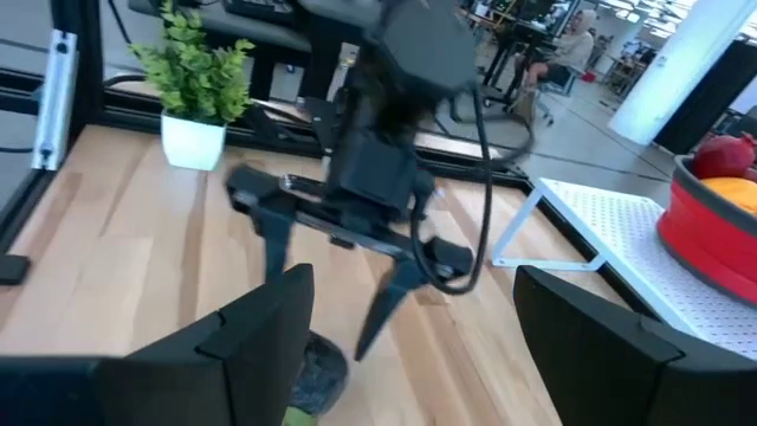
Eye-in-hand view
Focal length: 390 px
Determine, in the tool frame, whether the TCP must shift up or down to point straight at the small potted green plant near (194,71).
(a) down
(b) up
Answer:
(b) up
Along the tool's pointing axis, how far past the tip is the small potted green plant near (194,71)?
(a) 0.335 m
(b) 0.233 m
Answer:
(a) 0.335 m
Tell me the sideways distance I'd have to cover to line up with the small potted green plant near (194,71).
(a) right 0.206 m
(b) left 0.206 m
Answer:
(b) left 0.206 m
